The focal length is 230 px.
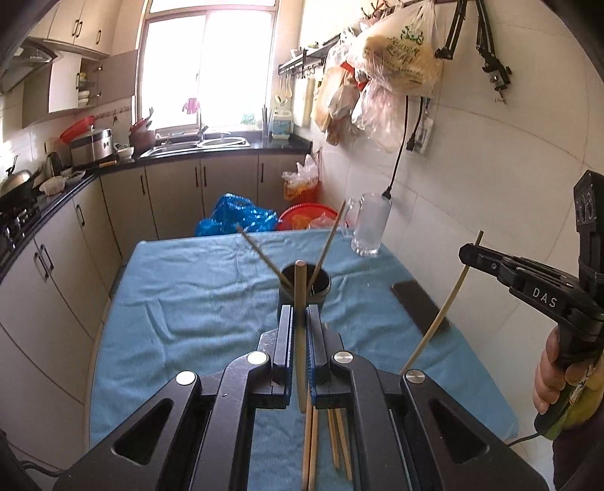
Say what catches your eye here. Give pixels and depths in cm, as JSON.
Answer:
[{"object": "loose chopsticks", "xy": [310, 446], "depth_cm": 22.8}, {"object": "table", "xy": [181, 302], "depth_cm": 40.6}]

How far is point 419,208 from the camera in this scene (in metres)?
0.664

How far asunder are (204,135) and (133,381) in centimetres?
175.4

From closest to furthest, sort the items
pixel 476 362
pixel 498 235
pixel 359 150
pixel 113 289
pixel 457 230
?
pixel 476 362 → pixel 498 235 → pixel 457 230 → pixel 359 150 → pixel 113 289

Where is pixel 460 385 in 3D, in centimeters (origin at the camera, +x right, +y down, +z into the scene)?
(29.4, 24.5, 29.6)

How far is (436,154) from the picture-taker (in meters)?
0.555

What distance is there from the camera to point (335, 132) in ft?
3.337

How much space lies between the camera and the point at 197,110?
1313 millimetres

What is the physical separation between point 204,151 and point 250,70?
3.115 ft

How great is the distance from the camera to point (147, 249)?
522mm

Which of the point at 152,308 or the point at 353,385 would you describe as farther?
the point at 152,308

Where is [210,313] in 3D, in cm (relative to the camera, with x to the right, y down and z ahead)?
(-16.7, 11.5, 39.8)

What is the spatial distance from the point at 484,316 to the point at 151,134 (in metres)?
2.116

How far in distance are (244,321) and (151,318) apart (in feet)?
0.603

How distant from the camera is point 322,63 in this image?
1.028 m

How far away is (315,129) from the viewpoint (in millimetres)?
1323

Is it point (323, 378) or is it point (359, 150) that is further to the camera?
point (359, 150)

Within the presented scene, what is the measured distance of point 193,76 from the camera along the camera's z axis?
1.350 meters
